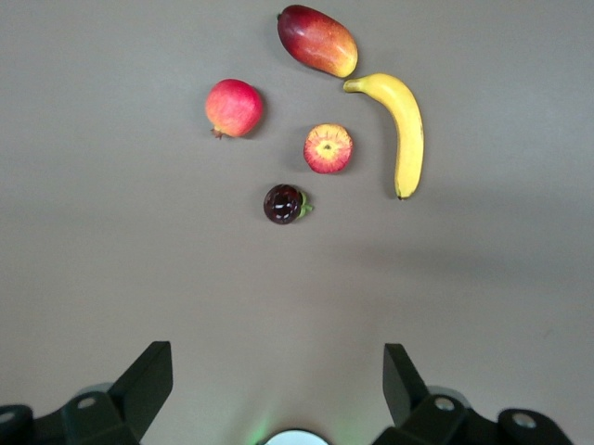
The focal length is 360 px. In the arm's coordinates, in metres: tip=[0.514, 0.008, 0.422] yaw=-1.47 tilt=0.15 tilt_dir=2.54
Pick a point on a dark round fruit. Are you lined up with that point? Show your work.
Dark round fruit: at (283, 201)
Going straight down, the gripper lands at: (319, 210)
Error right in the picture ≈ -0.051 m
Error up in the picture ≈ 0.021 m
Picture right, in the arm's axes = (cos(yaw), sin(yaw)) = (cos(-1.47), sin(-1.47)) = (0.101, -0.995)
Picture up, in the arm's axes = (-sin(yaw), cos(yaw)) = (0.995, 0.101)
Move = error right * picture right + error up * picture up = -0.051 * (0.101, -0.995) + 0.021 * (0.995, 0.101) = (0.016, 0.053) m
New position = tip + move = (0.514, 0.008) + (0.016, 0.053) = (0.530, 0.061) m
Length of the move = sqrt(0.016^2 + 0.053^2) = 0.055 m
Lined up (within 0.02 m)? 0.055 >= 0.02, so no
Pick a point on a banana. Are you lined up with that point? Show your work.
Banana: at (388, 90)
Going straight down, the gripper lands at: (319, 210)
Error right in the picture ≈ 0.098 m
Error up in the picture ≈ 0.174 m
Picture right, in the arm's axes = (cos(yaw), sin(yaw)) = (cos(-1.47), sin(-1.47)) = (0.101, -0.995)
Picture up, in the arm's axes = (-sin(yaw), cos(yaw)) = (0.995, 0.101)
Move = error right * picture right + error up * picture up = 0.098 * (0.101, -0.995) + 0.174 * (0.995, 0.101) = (0.183, -0.080) m
New position = tip + move = (0.514, 0.008) + (0.183, -0.080) = (0.697, -0.072) m
Length of the move = sqrt(0.183^2 + (-0.080)^2) = 0.200 m
Lined up (within 0.02 m)? 0.200 >= 0.02, so no
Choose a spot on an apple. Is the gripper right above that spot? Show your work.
Apple: at (329, 143)
Going straight down, the gripper lands at: (319, 210)
Error right in the picture ≈ 0.017 m
Error up in the picture ≈ 0.104 m
Picture right, in the arm's axes = (cos(yaw), sin(yaw)) = (cos(-1.47), sin(-1.47)) = (0.101, -0.995)
Picture up, in the arm's axes = (-sin(yaw), cos(yaw)) = (0.995, 0.101)
Move = error right * picture right + error up * picture up = 0.017 * (0.101, -0.995) + 0.104 * (0.995, 0.101) = (0.105, -0.006) m
New position = tip + move = (0.514, 0.008) + (0.105, -0.006) = (0.619, 0.002) m
Length of the move = sqrt(0.105^2 + (-0.006)^2) = 0.105 m
Lined up (within 0.02 m)? 0.105 >= 0.02, so no
